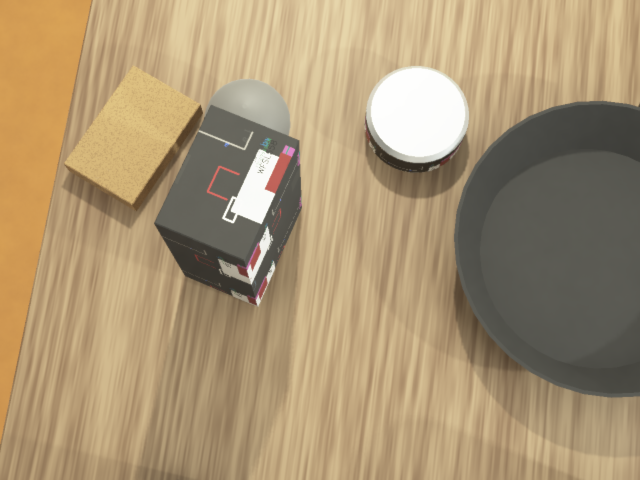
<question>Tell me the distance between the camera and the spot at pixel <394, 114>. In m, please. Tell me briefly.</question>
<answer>Around 0.824 metres.</answer>
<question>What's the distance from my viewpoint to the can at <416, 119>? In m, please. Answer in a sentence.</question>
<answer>Its depth is about 0.823 metres.</answer>
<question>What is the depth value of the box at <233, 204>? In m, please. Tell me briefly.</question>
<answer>Estimated at 0.665 metres.</answer>
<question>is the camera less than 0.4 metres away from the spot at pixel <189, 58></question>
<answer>Nope</answer>
